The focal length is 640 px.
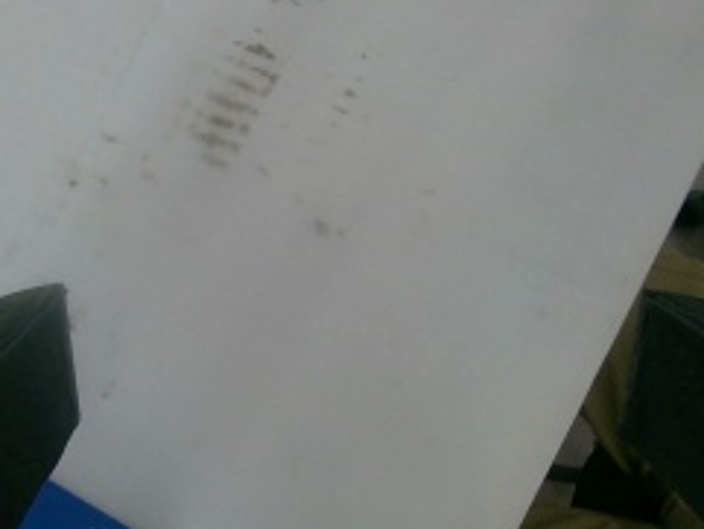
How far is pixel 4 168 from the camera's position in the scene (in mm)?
329

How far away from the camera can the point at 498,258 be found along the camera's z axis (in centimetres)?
34.6

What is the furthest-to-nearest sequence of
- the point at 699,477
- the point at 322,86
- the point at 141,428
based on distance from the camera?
the point at 322,86
the point at 141,428
the point at 699,477

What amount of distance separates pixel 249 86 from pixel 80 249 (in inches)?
5.04

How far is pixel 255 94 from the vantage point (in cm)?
34.3

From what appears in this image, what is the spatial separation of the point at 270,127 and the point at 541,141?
14.6 centimetres

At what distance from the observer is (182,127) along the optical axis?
1.111 ft

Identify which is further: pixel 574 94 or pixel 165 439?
pixel 574 94

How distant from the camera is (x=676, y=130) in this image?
360 mm

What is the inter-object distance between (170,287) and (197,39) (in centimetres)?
13.8

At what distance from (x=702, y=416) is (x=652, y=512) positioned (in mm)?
527

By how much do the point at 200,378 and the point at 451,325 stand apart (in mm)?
135

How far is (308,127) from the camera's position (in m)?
0.344

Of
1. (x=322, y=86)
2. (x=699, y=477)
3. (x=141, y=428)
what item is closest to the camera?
(x=699, y=477)

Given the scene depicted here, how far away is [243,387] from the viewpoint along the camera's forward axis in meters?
0.329

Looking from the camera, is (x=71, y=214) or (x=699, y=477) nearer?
(x=699, y=477)

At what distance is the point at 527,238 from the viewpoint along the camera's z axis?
34.8cm

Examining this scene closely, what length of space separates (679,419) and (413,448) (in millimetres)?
256

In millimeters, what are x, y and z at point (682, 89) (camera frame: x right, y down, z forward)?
(176, -95, 362)

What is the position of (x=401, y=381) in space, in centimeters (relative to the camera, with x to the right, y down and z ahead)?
(2.5, 6.1, 33.6)

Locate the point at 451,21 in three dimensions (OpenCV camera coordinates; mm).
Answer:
(53, -133, 356)

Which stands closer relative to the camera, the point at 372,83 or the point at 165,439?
the point at 165,439

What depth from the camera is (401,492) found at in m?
0.330
